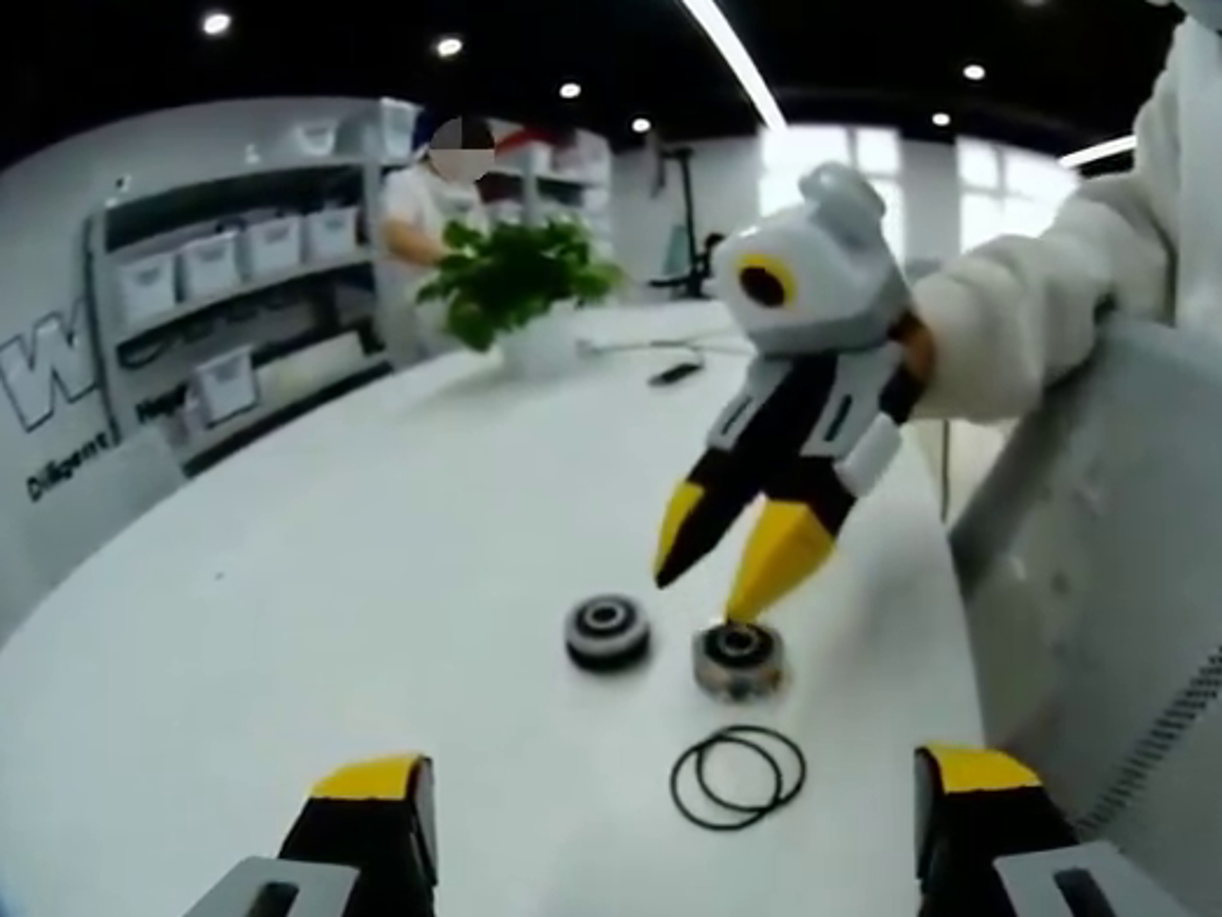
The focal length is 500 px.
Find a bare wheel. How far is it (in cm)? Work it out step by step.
Pixel: (740, 659)
Edges: (693, 660), (782, 660)
Span in pixels = 782 − 693 = 89 px
Actual span ≈ 3.9 cm
Distance from the camera = focal length × actual span ÷ span in pixels = 500 × 3.9 ÷ 89 = 21.9 cm
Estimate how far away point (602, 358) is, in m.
0.894
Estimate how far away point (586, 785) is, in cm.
17.9
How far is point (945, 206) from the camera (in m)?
3.311
